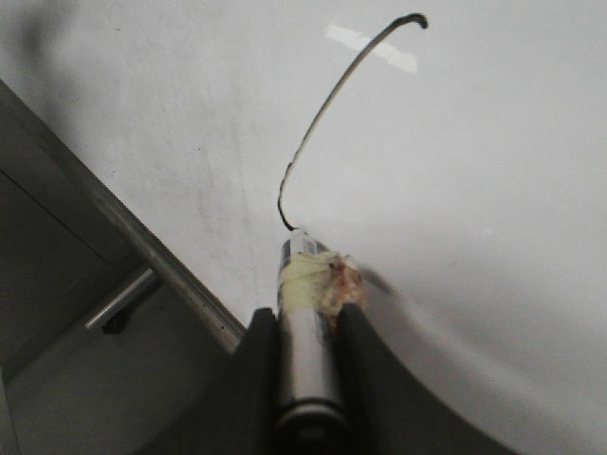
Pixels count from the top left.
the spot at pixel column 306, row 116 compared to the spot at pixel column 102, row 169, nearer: the spot at pixel column 306, row 116
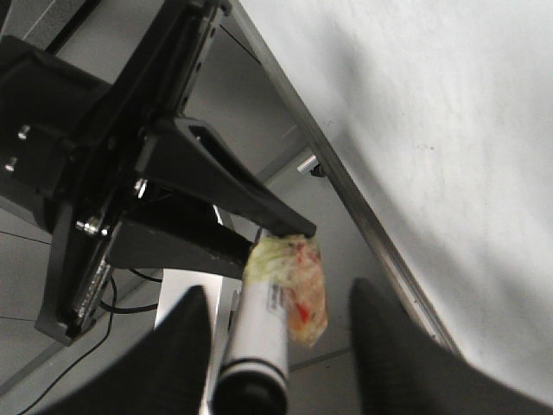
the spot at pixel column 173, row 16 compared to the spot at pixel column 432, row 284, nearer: the spot at pixel column 173, row 16
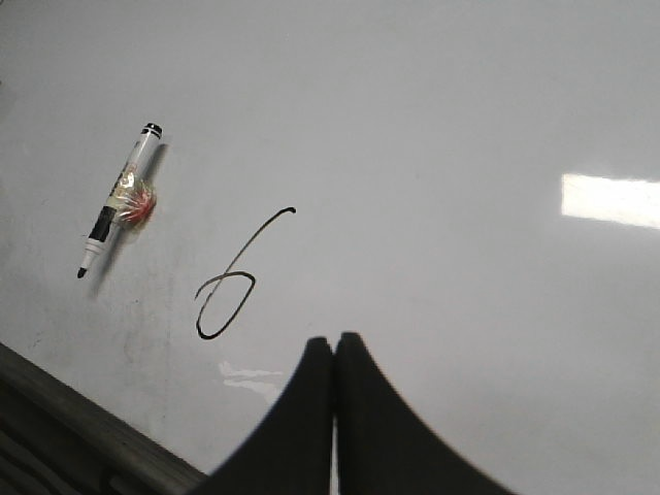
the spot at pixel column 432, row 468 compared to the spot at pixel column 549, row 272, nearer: the spot at pixel column 432, row 468
